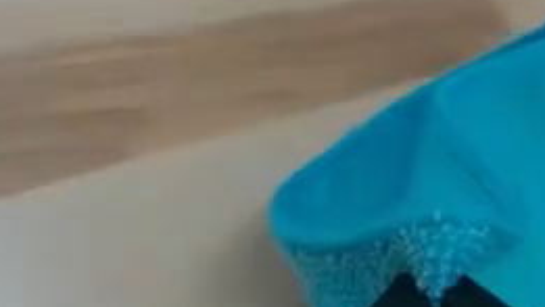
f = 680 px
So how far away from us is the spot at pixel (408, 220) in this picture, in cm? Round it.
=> approximately 11cm
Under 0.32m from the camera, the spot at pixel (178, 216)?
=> yes
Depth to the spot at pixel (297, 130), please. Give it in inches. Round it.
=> approximately 6in
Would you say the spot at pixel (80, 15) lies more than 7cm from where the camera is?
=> yes
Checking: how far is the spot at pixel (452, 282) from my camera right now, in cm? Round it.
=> approximately 10cm
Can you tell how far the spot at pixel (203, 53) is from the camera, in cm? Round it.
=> approximately 16cm
